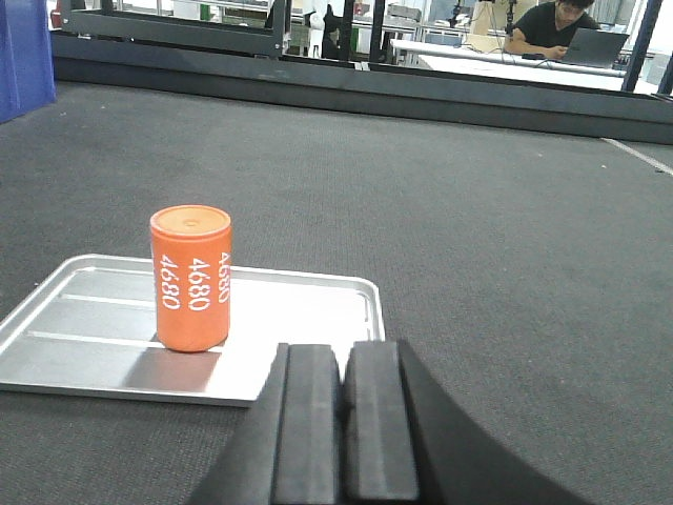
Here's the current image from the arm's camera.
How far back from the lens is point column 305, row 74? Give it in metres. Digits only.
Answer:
0.956
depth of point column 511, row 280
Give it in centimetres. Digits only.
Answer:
45.2
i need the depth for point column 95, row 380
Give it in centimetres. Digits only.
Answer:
29.0
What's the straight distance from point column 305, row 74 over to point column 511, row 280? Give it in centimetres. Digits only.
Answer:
63.9
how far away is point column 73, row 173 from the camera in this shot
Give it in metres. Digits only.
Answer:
0.567
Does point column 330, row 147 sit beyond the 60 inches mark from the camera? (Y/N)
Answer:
N
